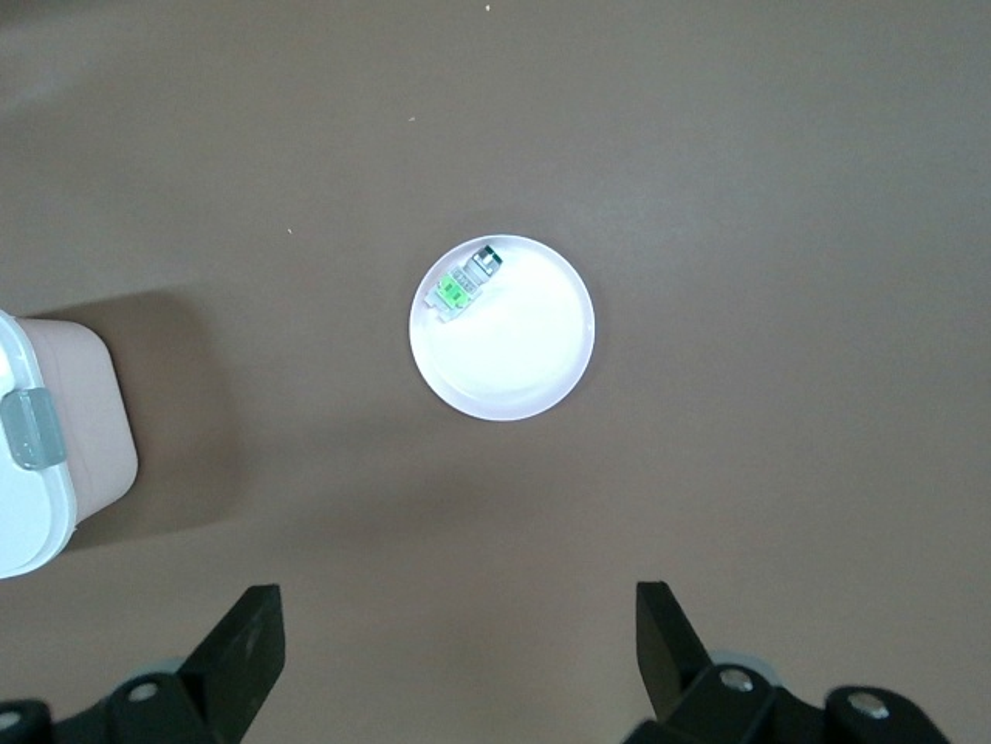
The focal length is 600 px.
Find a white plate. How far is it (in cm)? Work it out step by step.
Pixel: (514, 352)
Edge pixels: (409, 327), (593, 327)
Size in pixels = 593 - 409 = 184 px
Real size ≈ 18.4 cm
Depth = focal length × real size / size in pixels = 600 × 18.4 / 184 = 60.0 cm
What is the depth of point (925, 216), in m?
0.58
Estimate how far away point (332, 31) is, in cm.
58.8
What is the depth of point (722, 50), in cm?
57.2
